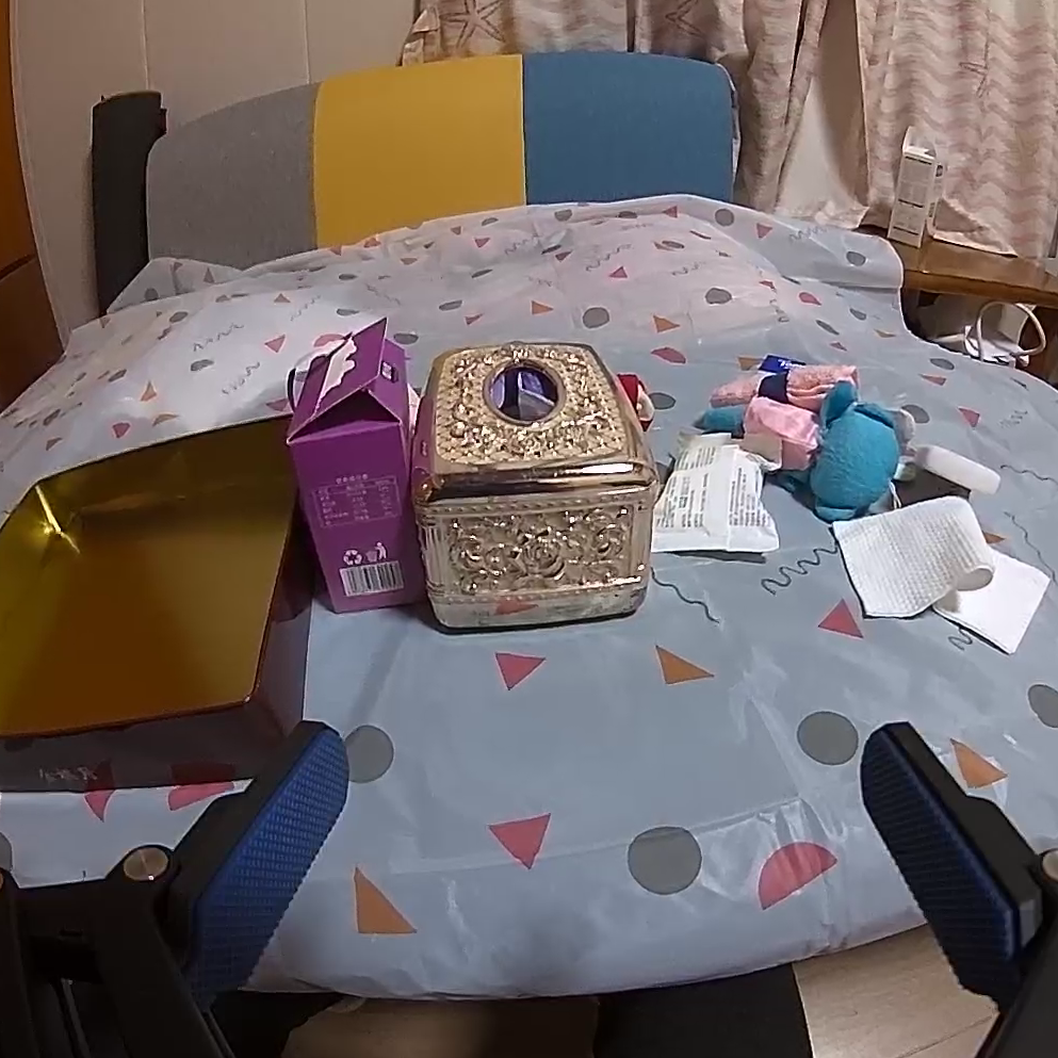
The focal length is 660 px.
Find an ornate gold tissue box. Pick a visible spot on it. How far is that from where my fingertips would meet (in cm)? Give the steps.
Where the fingertips would meet: at (607, 715), depth ~ 12.9 cm
Ornate gold tissue box: at (537, 485), depth ~ 30.9 cm
Forward = object depth - fingertip depth = 30.9 - 12.9 = 18.0 cm
Right of the fingertips ~ -3.2 cm
Down from the fingertips ~ -6.0 cm
Straight-line distance = sqrt(forward**2 + right**2 + down**2) = sqrt(18.0**2 + (-3.2)**2 + (-6.0)**2) = 19.2 cm
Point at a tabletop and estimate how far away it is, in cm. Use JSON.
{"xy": [722, 728], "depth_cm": 30.7}
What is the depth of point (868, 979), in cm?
65.2
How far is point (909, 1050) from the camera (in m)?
0.56
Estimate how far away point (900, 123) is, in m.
1.11
